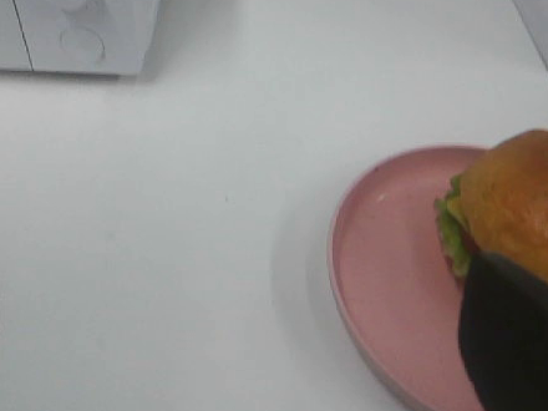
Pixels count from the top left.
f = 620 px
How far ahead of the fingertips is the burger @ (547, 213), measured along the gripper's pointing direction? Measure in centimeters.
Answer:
17.5 cm
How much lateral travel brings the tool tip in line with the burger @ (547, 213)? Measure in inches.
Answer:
6.3 in to the right
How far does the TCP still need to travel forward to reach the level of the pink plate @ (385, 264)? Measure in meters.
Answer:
0.237 m
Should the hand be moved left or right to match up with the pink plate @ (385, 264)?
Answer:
Right
